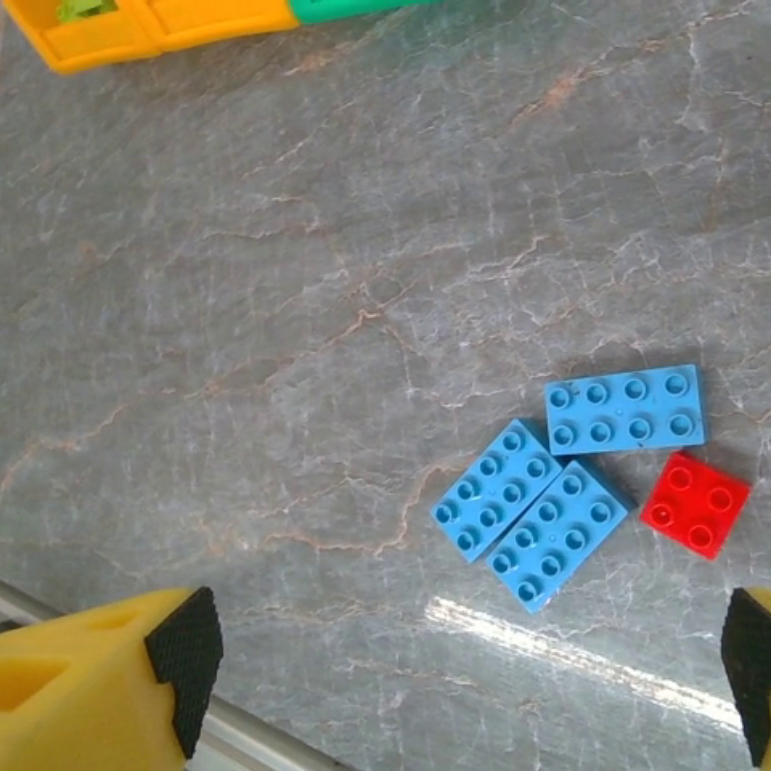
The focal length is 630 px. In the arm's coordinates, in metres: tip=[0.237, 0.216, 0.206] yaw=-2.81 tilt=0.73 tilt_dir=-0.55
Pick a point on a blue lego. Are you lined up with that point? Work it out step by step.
Blue lego: pixel (516, 466)
Spot straight below the gripper: (690, 504)
Gap right in the image ≈ -0.074 m
Gap up in the image ≈ 0.014 m
Image right, in the arm's axes = (cos(yaw), sin(yaw)) = (cos(-2.81), sin(-2.81)) = (-0.946, -0.326)
Image up, in the arm's axes = (-sin(yaw), cos(yaw)) = (0.326, -0.946)
Move = gap right * image right + gap up * image up = -0.074 * (-0.946, -0.326) + 0.014 * (0.326, -0.946) = (0.075, 0.011) m
New position = tip + move = (0.237, 0.216) + (0.075, 0.011) = (0.312, 0.227) m
Distance to move = sqrt(0.075^2 + 0.011^2) = 0.076 m
Lined up (within 0.02 m)? 0.076 >= 0.02, so no
